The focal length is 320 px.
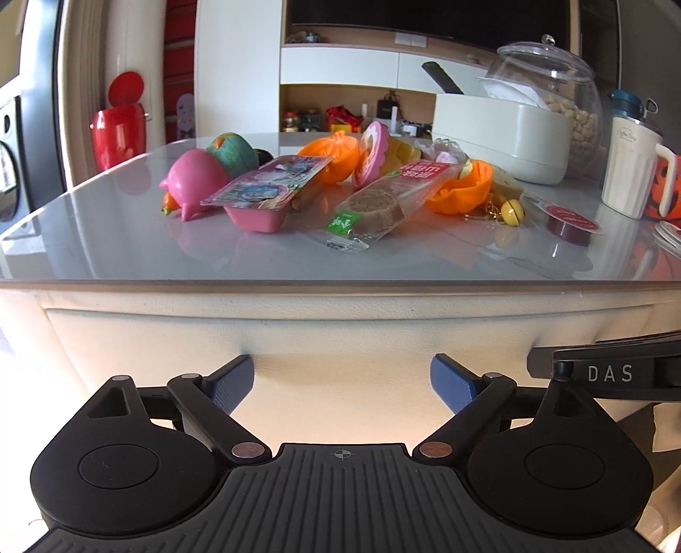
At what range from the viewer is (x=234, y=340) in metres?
0.134

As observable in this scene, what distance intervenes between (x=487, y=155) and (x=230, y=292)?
30.7 cm

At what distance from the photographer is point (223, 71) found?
125.5 centimetres

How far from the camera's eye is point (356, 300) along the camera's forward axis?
0.416ft

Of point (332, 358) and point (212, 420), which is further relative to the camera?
point (332, 358)

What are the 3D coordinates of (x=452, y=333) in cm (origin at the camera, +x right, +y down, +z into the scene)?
(5.2, 1.5, 13.7)

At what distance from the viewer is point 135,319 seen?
131 millimetres

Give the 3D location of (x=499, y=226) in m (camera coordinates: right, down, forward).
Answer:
(0.101, -0.045, 0.179)

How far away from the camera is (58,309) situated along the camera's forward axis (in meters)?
0.131

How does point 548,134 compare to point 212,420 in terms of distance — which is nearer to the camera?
point 212,420

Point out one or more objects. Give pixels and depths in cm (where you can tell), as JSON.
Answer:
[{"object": "pink pig toy", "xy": [194, 181], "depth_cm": 17.0}, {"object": "red bin", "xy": [117, 132]}, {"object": "wrapped cookie pack", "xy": [379, 204]}, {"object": "pink snack tray", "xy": [264, 192], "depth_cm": 15.1}, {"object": "marble tabletop", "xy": [128, 238], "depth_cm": 16.4}]

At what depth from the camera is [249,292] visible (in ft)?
0.408

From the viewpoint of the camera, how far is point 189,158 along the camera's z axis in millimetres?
171

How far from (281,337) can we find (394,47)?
1801 millimetres

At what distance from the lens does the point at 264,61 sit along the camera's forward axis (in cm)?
124.6

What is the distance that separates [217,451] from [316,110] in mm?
1787

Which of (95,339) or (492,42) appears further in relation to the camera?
(492,42)

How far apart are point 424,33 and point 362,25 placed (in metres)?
0.311
